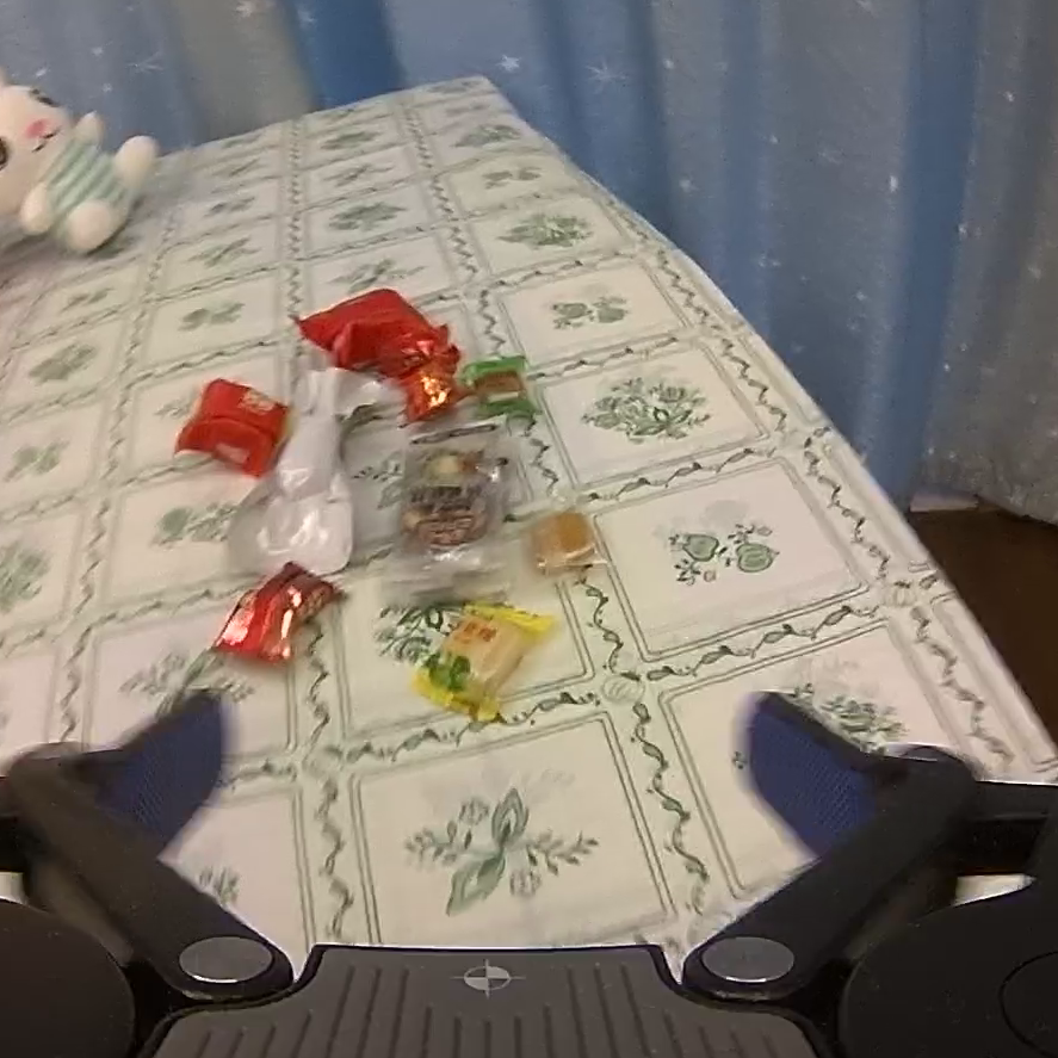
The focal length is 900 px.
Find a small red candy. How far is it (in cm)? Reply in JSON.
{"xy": [274, 610], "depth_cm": 31.5}
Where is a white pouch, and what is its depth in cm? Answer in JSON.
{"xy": [302, 500], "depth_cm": 35.6}
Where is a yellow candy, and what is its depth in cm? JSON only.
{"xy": [482, 642], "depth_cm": 29.3}
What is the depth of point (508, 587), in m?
0.32
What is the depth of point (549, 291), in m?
0.47
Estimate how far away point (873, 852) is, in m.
0.07
